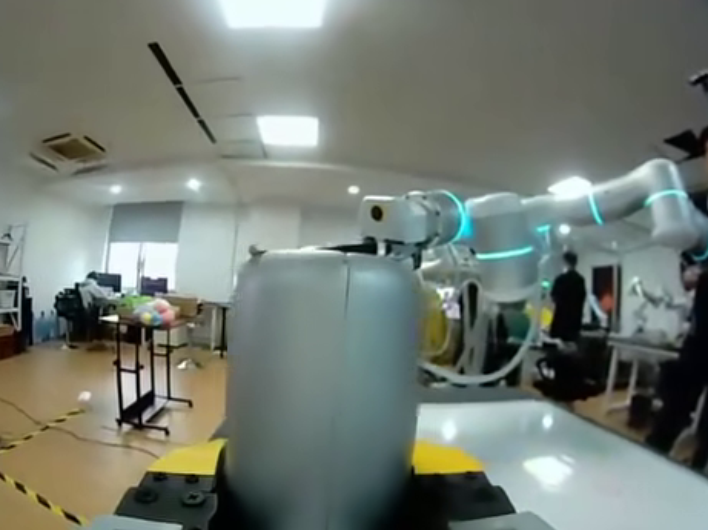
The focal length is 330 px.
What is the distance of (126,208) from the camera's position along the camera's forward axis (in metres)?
4.37

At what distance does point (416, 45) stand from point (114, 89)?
94.27 inches

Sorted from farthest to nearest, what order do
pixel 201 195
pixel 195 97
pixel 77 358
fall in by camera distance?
pixel 201 195
pixel 77 358
pixel 195 97

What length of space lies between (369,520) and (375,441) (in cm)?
2.3

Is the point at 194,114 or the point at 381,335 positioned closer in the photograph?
the point at 381,335

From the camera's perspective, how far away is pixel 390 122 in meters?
2.91

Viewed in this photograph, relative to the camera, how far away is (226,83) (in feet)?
7.26

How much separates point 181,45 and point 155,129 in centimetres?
140.2

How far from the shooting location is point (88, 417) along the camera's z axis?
4.963ft

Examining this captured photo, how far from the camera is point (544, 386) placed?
6.459 feet

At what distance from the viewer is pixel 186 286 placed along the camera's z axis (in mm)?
4432

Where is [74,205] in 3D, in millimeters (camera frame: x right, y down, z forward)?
(-4299, -1127, 3648)

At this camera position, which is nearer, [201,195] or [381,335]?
[381,335]

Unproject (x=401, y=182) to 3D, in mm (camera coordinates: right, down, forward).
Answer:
(646, -1116, 4243)

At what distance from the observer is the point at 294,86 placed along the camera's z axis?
2.37 metres

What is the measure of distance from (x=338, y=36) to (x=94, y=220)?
4.84 meters

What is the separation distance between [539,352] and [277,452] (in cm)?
234.4

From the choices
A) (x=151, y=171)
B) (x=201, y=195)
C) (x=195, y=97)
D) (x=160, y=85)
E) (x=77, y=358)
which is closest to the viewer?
(x=160, y=85)

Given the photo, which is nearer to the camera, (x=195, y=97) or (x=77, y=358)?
(x=195, y=97)

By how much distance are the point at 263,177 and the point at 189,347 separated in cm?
269.9

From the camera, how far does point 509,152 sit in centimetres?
314.3

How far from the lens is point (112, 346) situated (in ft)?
11.99

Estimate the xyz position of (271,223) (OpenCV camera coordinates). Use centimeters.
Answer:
(-124.2, -64.5, 480.4)
